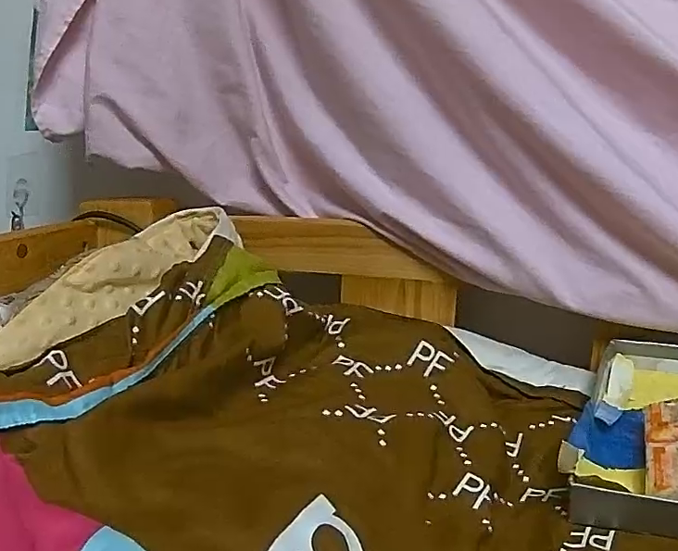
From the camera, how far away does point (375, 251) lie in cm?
70.2

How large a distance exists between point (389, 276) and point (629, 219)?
246 millimetres

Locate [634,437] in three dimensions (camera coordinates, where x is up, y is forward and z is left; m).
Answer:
(-0.133, 0.530, -0.249)

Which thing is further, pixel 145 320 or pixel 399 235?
pixel 399 235

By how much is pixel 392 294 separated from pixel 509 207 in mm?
149

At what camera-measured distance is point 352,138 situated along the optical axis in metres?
0.70

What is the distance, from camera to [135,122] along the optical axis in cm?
71.6

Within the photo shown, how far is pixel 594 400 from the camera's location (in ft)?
1.75

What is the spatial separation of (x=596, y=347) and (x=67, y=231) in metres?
0.56

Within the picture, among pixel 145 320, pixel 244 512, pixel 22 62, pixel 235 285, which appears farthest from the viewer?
pixel 22 62

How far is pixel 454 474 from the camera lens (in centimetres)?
47.6

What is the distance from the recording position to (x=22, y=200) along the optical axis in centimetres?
88.0

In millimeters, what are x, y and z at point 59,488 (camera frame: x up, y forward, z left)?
(-107, 335, 153)

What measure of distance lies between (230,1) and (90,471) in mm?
546

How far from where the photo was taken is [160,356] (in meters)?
0.47

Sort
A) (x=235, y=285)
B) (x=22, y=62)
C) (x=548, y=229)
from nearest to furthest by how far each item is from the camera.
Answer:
(x=235, y=285) → (x=548, y=229) → (x=22, y=62)

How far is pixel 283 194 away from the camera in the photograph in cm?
75.5

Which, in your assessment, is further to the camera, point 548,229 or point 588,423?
point 548,229

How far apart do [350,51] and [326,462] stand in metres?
0.44

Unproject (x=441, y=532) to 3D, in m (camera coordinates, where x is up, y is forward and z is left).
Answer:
(-0.167, 0.423, -0.065)

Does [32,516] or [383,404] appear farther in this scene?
[383,404]

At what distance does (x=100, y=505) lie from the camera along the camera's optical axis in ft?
1.11

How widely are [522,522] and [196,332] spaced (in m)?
0.28
